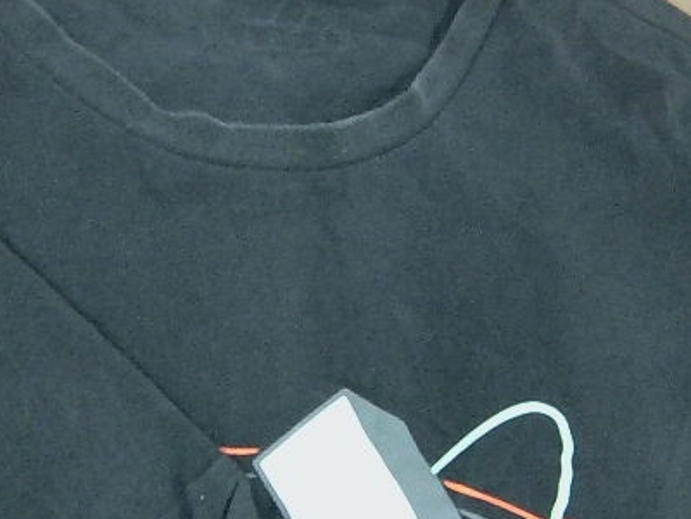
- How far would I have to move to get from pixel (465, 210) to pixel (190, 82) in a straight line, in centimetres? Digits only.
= 10.5
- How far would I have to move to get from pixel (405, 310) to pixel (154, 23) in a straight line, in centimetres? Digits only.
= 13.3
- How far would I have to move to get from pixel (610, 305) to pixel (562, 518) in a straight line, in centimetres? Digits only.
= 7.8
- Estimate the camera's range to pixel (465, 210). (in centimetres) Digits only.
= 28.6
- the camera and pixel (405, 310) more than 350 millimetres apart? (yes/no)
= No.
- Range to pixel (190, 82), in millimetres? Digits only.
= 280
